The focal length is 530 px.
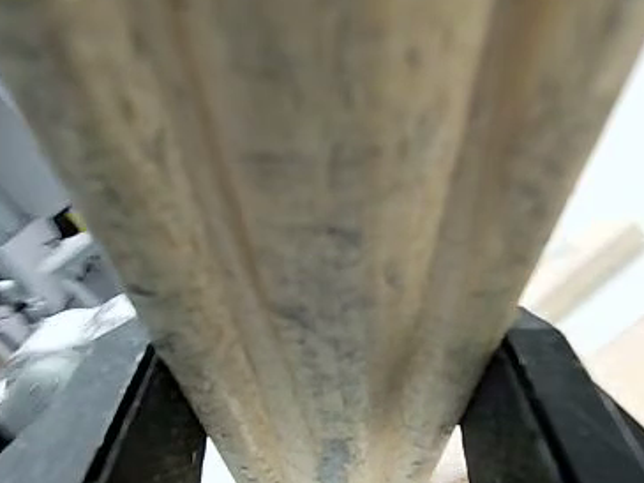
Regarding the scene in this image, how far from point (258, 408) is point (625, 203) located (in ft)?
1.287

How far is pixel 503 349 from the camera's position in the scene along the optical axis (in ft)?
0.227

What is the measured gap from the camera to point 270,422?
7.7 centimetres

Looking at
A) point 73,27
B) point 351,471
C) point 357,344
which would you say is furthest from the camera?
point 351,471

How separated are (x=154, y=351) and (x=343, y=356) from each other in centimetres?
2.5

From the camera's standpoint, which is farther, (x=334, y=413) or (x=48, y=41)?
(x=334, y=413)

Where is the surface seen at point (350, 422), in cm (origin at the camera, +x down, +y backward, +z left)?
(2.6, -7.5, -0.4)

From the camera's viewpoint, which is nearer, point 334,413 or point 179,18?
point 179,18

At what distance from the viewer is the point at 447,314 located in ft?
0.202

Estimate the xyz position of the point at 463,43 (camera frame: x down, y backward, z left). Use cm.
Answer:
(-1.6, -4.3, -1.1)

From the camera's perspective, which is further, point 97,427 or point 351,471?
point 351,471

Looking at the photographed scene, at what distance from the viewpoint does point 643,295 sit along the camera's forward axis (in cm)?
31.5

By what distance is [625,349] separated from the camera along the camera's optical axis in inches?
10.22

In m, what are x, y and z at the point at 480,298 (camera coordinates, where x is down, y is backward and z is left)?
(0.007, -0.060, -0.018)

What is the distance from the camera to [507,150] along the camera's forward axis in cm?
5.0

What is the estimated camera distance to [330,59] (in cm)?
4.2

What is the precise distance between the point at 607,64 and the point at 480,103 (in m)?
0.010

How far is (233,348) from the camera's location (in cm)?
6.4

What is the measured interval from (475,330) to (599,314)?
30.2 cm

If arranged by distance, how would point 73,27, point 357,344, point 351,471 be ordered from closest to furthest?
1. point 73,27
2. point 357,344
3. point 351,471

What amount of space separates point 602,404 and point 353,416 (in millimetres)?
32

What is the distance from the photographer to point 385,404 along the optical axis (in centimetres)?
7.4

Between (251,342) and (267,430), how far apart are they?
0.023 meters
